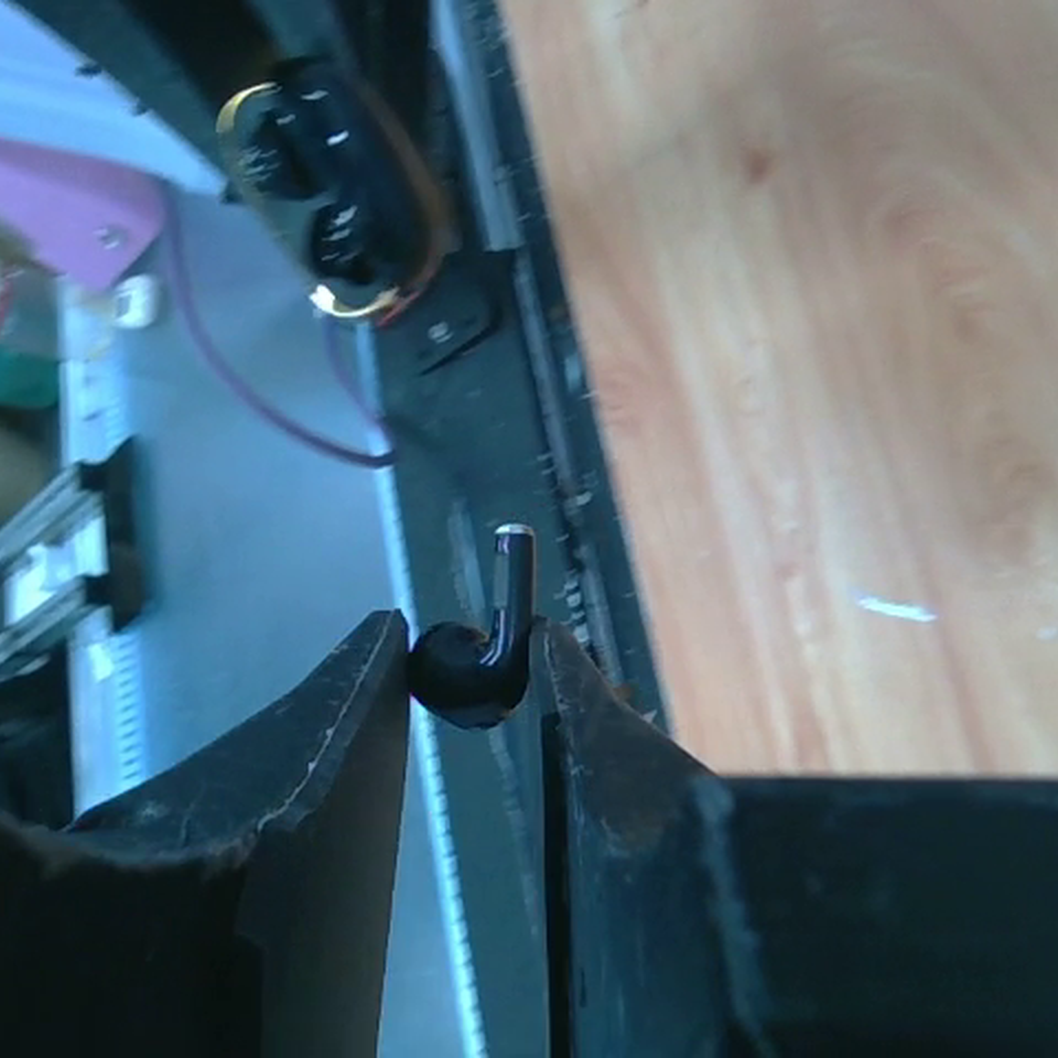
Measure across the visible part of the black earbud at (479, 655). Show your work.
Physical size ≈ 2.4 cm
Edge pixels: (438, 713), (534, 581)
Apparent size = √((534 - 438)² + (713 - 581)²) = 163 px
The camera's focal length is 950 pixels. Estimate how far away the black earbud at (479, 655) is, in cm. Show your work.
Depth = focal length × physical size / apparent size = 950 × 2.4 / 163 = 14.0 cm
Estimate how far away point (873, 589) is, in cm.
37.2
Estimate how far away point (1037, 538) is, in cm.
33.4
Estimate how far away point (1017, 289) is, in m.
0.35
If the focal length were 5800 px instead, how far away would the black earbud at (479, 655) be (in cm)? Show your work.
Depth = focal length × physical size / apparent size = 5800 × 2.4 / 163 = 85.4 cm
